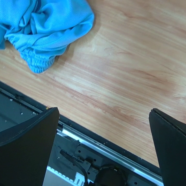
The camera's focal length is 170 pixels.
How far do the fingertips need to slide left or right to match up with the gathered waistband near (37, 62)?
left: 12.9 centimetres
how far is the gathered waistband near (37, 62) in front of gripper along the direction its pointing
around 16.8 centimetres
